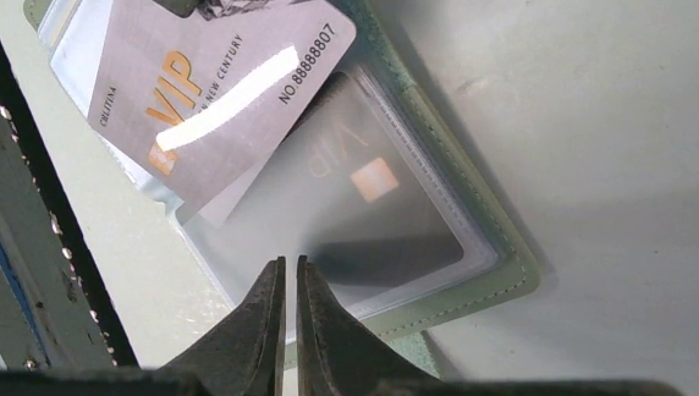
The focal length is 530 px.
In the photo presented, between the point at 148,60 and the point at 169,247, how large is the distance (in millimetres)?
85

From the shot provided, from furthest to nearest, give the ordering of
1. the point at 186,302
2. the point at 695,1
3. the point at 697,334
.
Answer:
the point at 186,302, the point at 697,334, the point at 695,1

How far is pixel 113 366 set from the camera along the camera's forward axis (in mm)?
247

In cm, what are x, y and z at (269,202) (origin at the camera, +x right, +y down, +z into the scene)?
(-2.4, 0.1, 15.2)

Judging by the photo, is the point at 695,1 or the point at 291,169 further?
the point at 291,169

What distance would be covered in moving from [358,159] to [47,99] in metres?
0.14

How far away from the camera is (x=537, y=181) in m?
0.13

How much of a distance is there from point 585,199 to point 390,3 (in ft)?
0.21

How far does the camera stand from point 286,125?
0.13 m

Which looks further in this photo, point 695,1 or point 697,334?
point 697,334

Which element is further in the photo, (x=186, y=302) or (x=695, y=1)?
(x=186, y=302)

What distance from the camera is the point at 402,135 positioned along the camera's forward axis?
0.12 meters

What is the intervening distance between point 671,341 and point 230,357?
10.5 centimetres

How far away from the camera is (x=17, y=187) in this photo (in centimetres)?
22.6

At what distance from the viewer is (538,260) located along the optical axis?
0.441ft

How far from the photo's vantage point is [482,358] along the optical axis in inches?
6.01

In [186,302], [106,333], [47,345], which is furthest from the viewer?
[47,345]

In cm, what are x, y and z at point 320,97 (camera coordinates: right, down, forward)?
(-0.7, -2.5, 13.1)

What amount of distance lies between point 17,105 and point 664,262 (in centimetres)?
23.3

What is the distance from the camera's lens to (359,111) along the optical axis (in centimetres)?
12.8

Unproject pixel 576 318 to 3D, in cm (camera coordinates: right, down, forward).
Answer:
(5.6, 3.0, 13.6)

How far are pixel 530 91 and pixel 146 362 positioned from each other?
20.5 centimetres

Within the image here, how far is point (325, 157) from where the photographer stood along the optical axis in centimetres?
13.8
